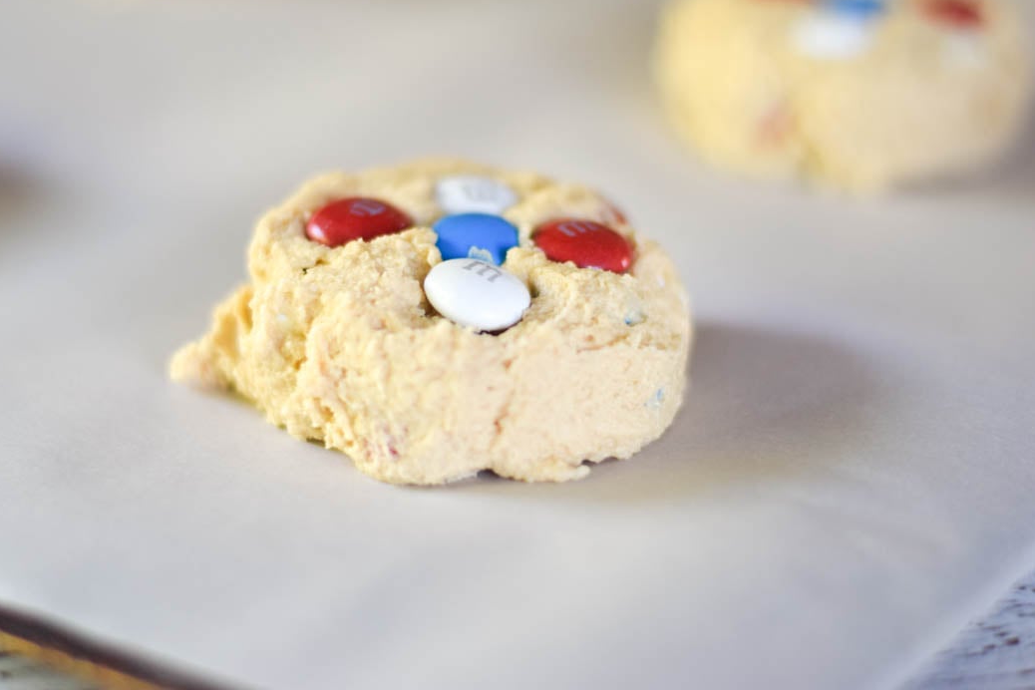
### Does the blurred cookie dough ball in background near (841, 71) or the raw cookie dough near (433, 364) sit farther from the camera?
the blurred cookie dough ball in background

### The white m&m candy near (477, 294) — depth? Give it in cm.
24.8 centimetres

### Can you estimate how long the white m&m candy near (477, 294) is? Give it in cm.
1.3 centimetres

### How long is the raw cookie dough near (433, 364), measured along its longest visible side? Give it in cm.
5.9 centimetres

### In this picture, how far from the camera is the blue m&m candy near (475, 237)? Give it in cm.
26.1 centimetres

